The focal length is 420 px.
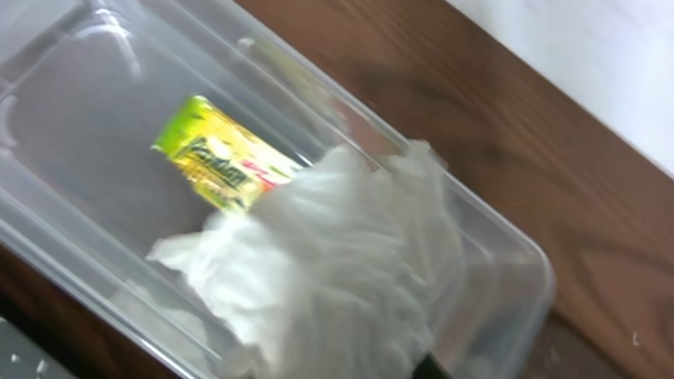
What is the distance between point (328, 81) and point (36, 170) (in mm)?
195

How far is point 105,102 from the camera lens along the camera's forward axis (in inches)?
10.50

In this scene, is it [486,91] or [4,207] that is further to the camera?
[486,91]

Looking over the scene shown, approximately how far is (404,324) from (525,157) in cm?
26.9

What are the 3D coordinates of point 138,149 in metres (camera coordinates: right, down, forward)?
(-0.126, -0.025, 0.264)

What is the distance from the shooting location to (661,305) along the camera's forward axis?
1.017 feet

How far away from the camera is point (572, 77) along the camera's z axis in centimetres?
32.0

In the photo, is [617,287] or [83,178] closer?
[83,178]

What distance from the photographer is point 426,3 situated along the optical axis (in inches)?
12.98

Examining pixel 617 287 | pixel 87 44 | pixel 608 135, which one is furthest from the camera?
pixel 608 135

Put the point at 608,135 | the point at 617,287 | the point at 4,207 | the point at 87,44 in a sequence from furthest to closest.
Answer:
1. the point at 608,135
2. the point at 617,287
3. the point at 87,44
4. the point at 4,207

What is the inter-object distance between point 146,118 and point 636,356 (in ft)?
1.26

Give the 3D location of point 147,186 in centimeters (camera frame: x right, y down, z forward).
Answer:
(-11.9, -0.2, 26.0)

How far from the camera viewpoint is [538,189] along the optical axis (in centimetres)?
31.3

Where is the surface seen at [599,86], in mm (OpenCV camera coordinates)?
(198, -78, 311)

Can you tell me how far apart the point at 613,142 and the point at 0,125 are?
1.433 ft

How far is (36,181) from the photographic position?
0.824 ft

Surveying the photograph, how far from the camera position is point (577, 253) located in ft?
1.01

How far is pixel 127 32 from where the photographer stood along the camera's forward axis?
0.28 meters

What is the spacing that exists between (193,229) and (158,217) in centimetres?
2.2

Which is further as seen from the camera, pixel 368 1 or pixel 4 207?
pixel 368 1

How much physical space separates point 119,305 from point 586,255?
32.5 cm

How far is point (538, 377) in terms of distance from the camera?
11.02 inches
